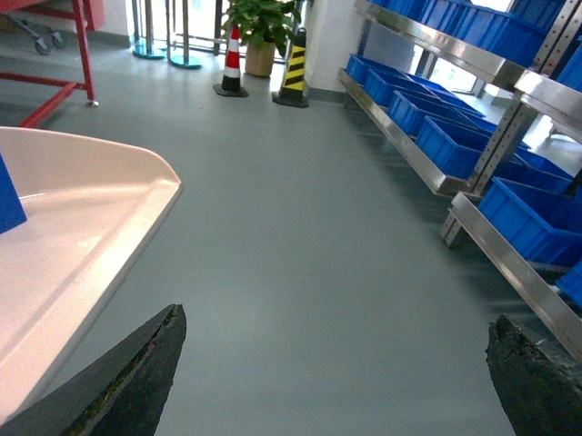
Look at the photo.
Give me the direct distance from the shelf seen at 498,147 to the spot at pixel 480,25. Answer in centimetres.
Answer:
57.1
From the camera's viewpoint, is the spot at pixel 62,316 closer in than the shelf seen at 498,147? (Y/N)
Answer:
Y
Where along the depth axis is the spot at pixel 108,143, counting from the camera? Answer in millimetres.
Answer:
293
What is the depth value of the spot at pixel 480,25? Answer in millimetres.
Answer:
1684
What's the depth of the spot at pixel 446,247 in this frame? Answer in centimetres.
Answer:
205.3
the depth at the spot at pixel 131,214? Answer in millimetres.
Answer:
257
